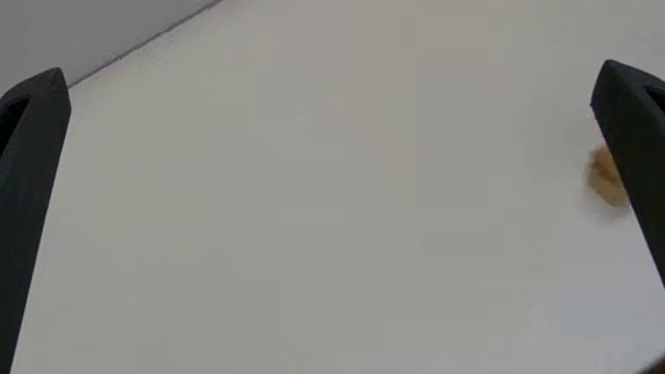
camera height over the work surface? 56.3 cm
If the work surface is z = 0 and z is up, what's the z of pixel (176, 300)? 0.0 cm
